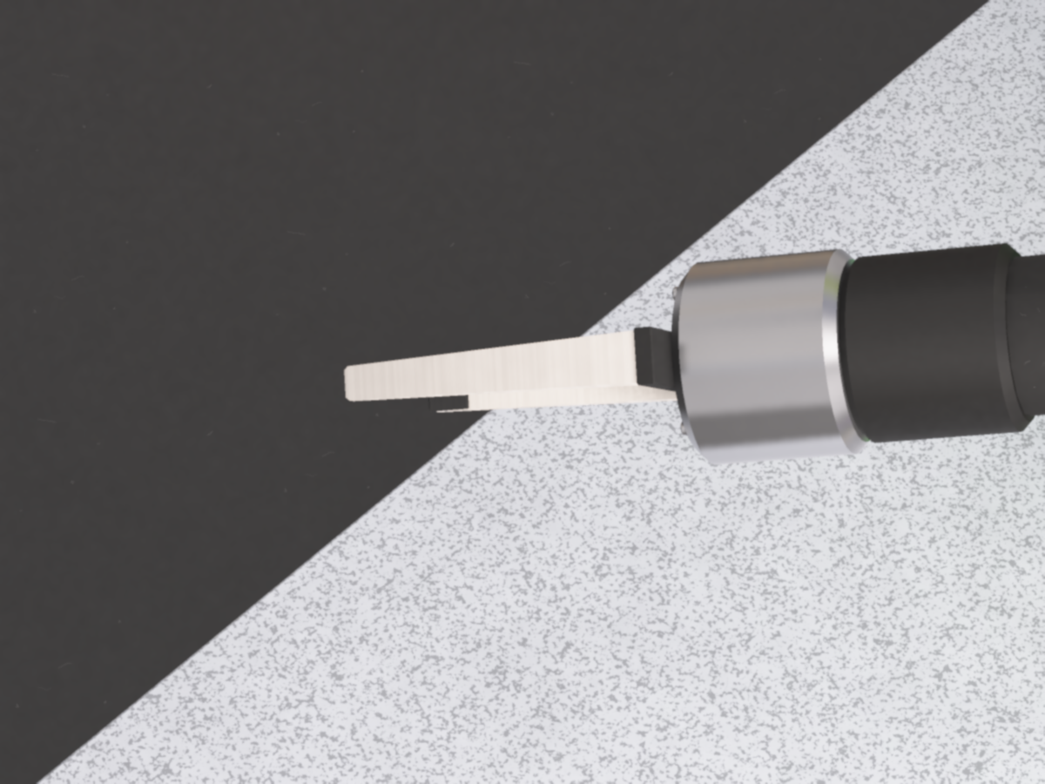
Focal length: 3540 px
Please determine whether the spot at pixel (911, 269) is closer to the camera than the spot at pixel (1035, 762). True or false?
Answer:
True
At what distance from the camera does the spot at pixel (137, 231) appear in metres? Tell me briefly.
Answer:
Maybe 2.70 m.
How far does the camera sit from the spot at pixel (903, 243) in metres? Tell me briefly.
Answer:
1.70 m or so.
